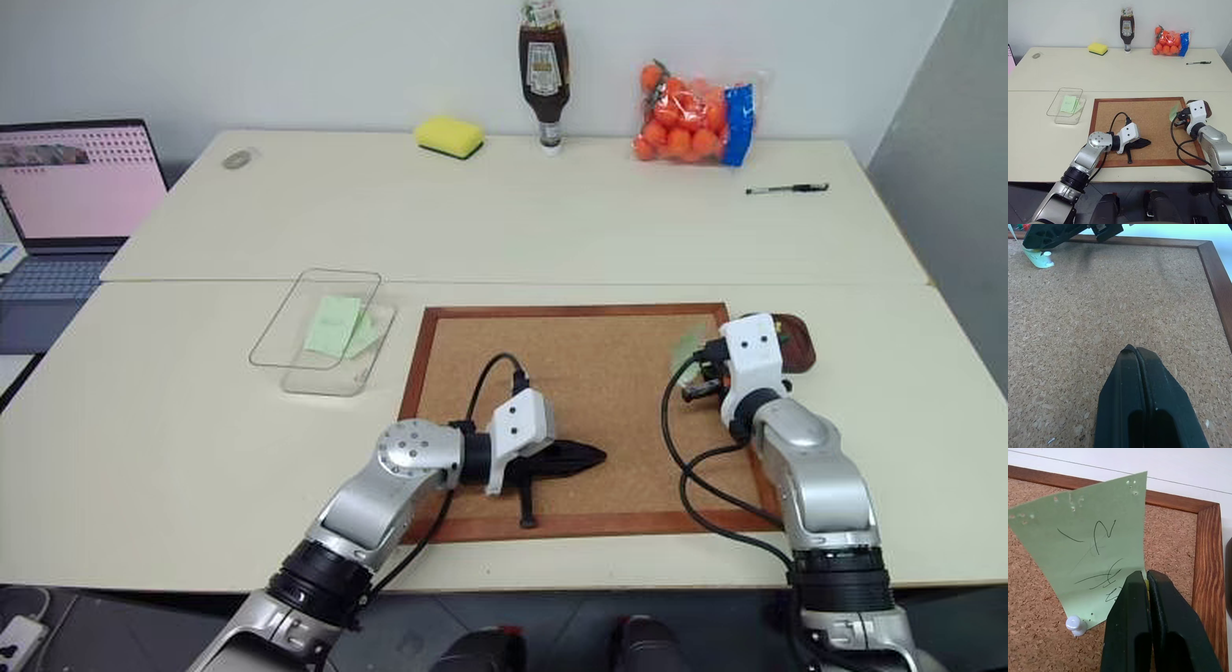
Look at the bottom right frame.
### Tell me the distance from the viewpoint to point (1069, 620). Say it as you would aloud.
nine centimetres

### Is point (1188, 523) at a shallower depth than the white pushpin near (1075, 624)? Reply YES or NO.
NO

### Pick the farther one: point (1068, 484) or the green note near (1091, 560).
point (1068, 484)

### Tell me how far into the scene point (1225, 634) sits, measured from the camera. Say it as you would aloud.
nine centimetres

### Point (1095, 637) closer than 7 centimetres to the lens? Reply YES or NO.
NO

